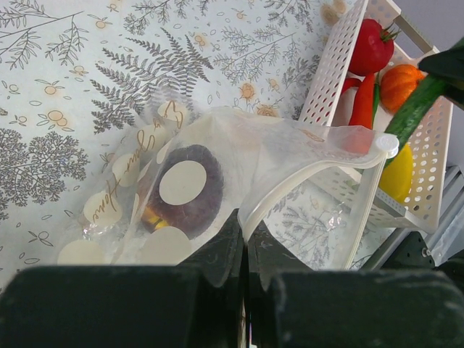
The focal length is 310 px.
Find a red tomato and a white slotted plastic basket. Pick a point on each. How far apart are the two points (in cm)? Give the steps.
Red tomato: pixel (373, 51), depth ≈ 43.5 cm
White slotted plastic basket: pixel (431, 170), depth ≈ 44.1 cm
Offset across the image ≈ 18.7 cm
Depth offset = 44.1 - 43.5 = 0.6 cm
Distance = sqrt(offset across the image^2 + depth offset^2) = sqrt(18.7^2 + 0.6^2) = 18.7 cm
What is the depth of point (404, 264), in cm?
45.9
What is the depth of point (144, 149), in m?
0.300
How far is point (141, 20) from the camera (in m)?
0.336
